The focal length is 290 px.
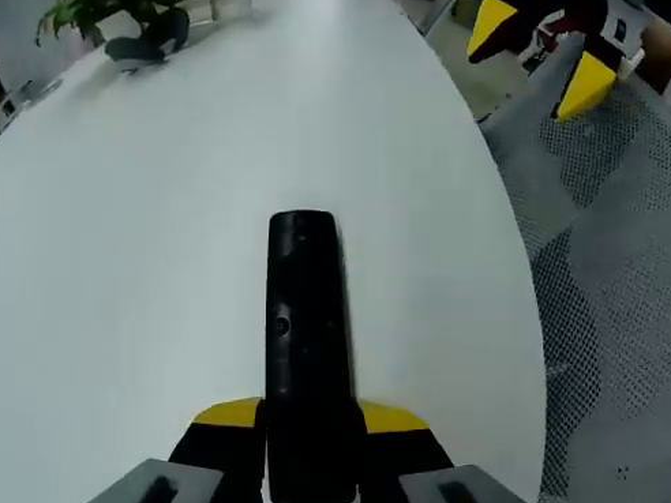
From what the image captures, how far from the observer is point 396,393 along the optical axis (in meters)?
0.132

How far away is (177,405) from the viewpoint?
120mm

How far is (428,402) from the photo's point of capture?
12.9cm

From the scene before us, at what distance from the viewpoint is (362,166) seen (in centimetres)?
21.0

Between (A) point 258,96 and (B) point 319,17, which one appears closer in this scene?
(A) point 258,96

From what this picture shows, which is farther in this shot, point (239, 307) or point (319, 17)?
point (319, 17)

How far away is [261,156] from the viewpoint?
0.213 m

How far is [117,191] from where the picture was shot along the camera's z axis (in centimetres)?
19.3

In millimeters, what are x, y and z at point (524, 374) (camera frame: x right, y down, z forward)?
(116, 73, 136)

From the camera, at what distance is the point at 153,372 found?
12.7 cm

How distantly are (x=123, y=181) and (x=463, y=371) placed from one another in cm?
29.3

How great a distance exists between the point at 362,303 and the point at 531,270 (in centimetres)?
12.8

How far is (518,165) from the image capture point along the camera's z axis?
0.674 ft

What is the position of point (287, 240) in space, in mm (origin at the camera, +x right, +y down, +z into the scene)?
(-23, -5, 139)

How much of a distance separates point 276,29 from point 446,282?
20.47 inches

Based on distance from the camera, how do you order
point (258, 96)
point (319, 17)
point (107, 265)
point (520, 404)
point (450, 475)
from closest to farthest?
point (450, 475), point (520, 404), point (107, 265), point (258, 96), point (319, 17)

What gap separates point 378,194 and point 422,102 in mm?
153

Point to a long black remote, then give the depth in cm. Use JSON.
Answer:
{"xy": [307, 342], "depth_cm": 11.9}

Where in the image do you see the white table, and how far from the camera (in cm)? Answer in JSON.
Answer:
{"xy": [108, 261], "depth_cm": 16.0}
